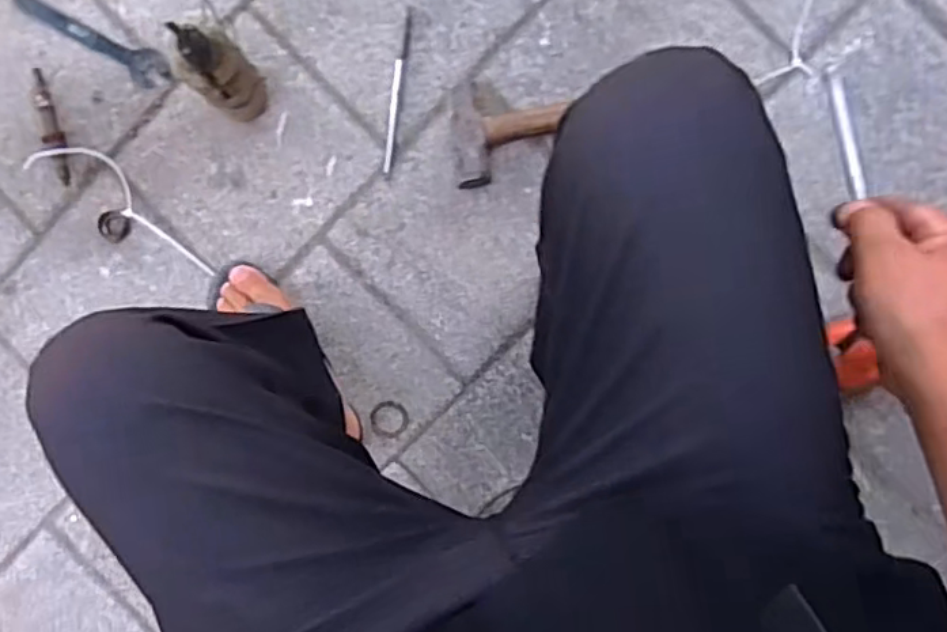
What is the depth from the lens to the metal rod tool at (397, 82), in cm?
91.1
